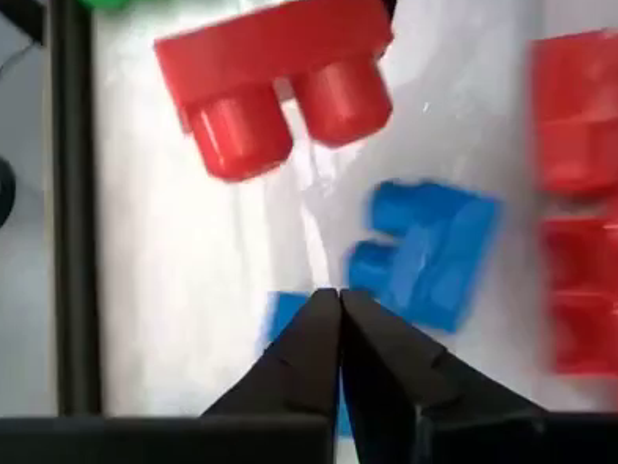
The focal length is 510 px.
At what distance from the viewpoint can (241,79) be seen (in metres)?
0.150

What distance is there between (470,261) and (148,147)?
188 mm

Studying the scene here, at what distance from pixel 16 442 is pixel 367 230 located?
0.235 m

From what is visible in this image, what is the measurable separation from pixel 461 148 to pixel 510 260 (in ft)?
0.197

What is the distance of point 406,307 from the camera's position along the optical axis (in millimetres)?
224

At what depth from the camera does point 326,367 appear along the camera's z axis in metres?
0.070

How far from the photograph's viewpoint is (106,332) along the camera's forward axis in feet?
0.909

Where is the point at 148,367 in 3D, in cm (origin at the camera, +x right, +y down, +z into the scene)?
(-8.7, 7.3, 27.2)

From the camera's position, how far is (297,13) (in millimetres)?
154

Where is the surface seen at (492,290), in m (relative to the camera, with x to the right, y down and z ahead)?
(0.088, 0.028, 0.248)

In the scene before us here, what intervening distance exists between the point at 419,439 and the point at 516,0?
267 mm

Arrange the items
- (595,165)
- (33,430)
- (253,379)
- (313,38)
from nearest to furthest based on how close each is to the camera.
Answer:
(33,430)
(253,379)
(313,38)
(595,165)

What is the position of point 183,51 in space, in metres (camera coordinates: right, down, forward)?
(-0.038, -0.054, 0.150)

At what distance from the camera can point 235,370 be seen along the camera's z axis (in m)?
0.268

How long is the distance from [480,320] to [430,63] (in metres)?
0.134

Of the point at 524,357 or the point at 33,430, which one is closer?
the point at 33,430

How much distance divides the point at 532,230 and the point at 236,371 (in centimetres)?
16.4

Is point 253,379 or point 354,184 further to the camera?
point 354,184

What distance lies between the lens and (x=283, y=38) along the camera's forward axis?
0.153 metres

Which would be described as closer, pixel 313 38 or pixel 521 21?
pixel 313 38

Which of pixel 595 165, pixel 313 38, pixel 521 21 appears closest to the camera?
pixel 313 38

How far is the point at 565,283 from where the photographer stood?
0.774ft

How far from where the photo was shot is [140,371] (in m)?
0.272
